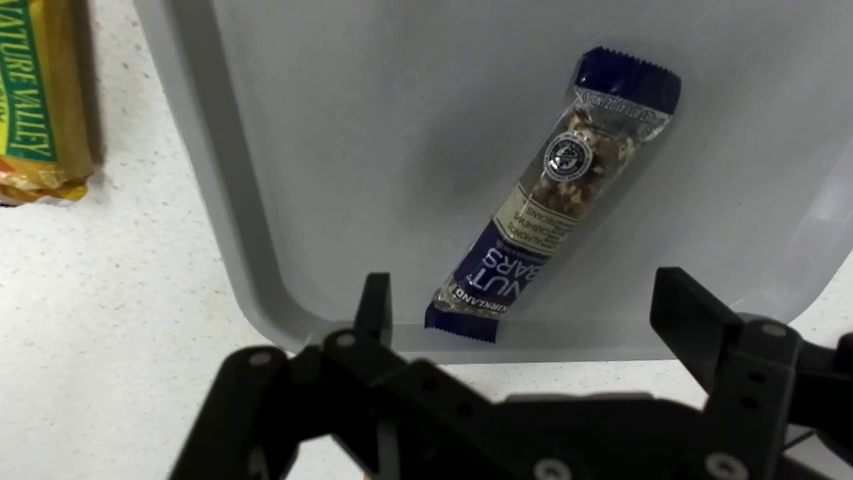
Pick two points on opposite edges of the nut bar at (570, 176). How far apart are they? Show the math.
Physical size ≈ 16.1 cm
Endpoints: (470, 338), (643, 60)
Size in the image = √((643 - 470)² + (338 - 60)²) = 327 px
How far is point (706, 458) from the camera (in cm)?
7.0
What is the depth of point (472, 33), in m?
0.184
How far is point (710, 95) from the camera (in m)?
0.202
